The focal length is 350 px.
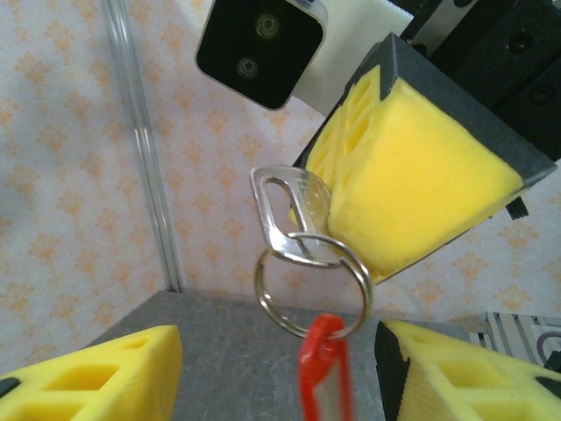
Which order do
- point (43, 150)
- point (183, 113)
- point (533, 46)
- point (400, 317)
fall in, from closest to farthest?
point (533, 46) → point (43, 150) → point (400, 317) → point (183, 113)

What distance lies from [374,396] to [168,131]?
2.208 feet

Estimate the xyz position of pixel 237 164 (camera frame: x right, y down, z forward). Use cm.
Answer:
(-8.6, -10.3, 76.1)

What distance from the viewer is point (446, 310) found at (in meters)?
0.682

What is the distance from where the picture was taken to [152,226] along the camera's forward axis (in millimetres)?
868

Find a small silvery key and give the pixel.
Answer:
(285,215)

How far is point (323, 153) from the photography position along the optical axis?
10.4cm

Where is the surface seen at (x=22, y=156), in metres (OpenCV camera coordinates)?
(-0.437, -0.094, 0.588)

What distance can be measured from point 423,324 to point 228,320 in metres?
0.387

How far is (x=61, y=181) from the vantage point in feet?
2.144

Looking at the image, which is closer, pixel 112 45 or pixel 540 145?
pixel 540 145

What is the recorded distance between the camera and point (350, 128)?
90mm

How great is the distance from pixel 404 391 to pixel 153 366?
0.175 feet

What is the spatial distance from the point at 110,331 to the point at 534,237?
84.1 centimetres

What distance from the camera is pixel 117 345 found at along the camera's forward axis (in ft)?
0.254

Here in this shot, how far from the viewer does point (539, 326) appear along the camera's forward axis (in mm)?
598

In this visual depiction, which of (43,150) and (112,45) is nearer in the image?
(43,150)

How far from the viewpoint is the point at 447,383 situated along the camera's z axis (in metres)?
0.061
